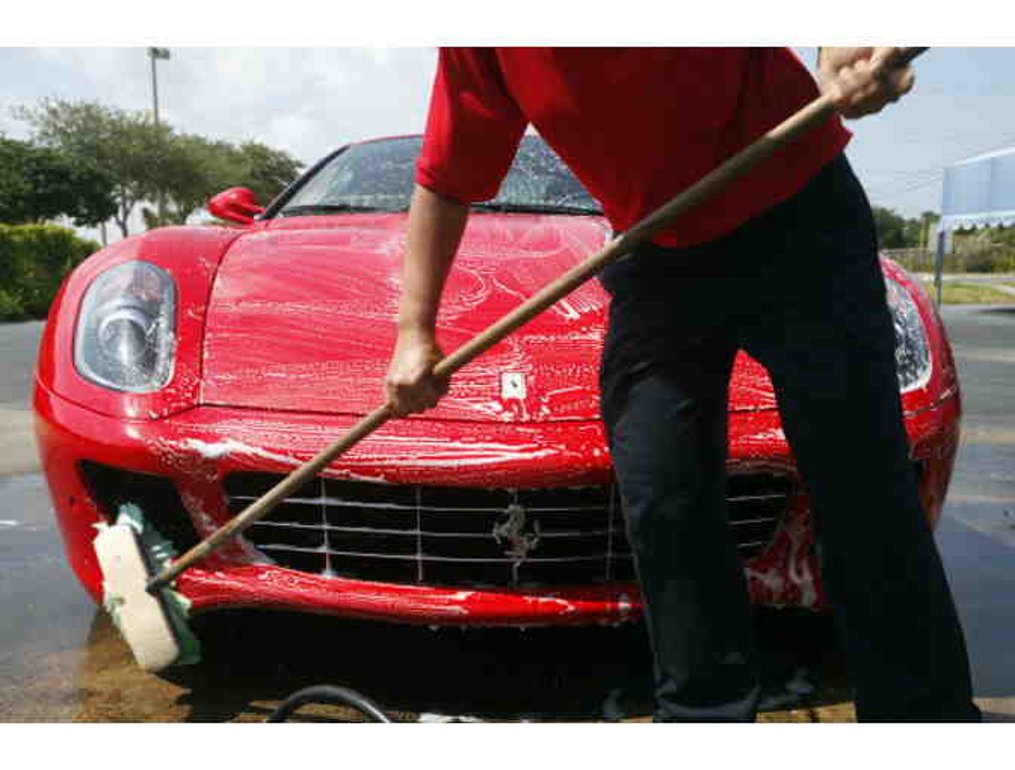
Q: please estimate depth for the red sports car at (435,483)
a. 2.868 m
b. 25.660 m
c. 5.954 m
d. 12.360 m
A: a
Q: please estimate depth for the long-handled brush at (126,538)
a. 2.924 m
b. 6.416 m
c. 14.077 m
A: a
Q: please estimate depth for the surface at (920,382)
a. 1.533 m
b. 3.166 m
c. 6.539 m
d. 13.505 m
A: b
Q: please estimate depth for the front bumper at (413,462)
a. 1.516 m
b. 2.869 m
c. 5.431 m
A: b
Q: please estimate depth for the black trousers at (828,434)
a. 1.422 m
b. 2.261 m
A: b
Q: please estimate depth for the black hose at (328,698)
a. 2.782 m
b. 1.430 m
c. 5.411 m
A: a
